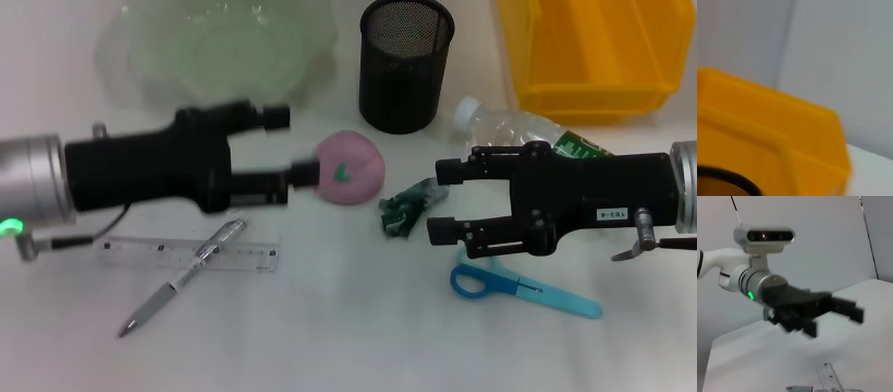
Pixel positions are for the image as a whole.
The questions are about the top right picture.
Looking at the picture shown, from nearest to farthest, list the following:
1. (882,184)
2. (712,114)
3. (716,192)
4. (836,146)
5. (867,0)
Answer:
1. (716,192)
2. (712,114)
3. (836,146)
4. (882,184)
5. (867,0)

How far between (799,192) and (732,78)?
0.21 metres

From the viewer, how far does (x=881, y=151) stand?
0.85 metres

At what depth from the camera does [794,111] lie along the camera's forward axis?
560 mm

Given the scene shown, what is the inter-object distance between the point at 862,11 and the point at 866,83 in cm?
12.9

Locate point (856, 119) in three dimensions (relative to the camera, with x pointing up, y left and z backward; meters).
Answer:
(-0.039, -0.112, -0.863)

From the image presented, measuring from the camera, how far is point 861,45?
842mm

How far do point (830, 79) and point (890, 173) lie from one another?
21.2 centimetres

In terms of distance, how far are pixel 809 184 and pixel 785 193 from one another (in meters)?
0.12

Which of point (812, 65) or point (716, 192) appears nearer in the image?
point (716, 192)

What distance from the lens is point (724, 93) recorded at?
59.5cm

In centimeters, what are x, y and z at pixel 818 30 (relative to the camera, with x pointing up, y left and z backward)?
(12.3, -4.2, -86.7)

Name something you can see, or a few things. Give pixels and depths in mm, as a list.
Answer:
- trash can (730,141): 451 mm

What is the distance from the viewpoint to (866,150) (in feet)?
2.83

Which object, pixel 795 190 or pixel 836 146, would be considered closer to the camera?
pixel 795 190

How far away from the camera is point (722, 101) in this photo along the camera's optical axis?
23.48 inches

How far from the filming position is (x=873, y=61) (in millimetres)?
838

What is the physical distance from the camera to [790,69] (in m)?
0.90
